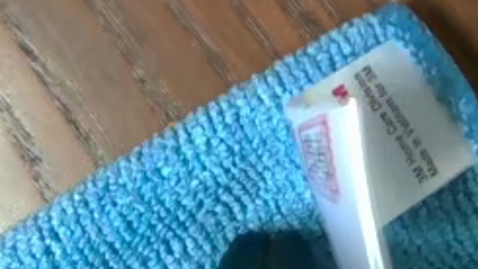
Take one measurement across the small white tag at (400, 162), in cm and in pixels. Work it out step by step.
Real size ≈ 2.3 cm
Edge pixels: (320, 212), (458, 128)
Apparent size = √((458 − 320)² + (212 − 128)²) = 162 px
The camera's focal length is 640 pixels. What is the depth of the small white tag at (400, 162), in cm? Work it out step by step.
Distance from the camera = focal length × real size ÷ apparent size = 640 × 2.3 ÷ 162 = 9.1 cm
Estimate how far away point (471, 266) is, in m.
0.093
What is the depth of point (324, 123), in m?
0.083
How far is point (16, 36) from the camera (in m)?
0.103
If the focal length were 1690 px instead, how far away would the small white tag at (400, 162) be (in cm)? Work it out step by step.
Distance from the camera = focal length × real size ÷ apparent size = 1690 × 2.3 ÷ 162 = 24.0 cm
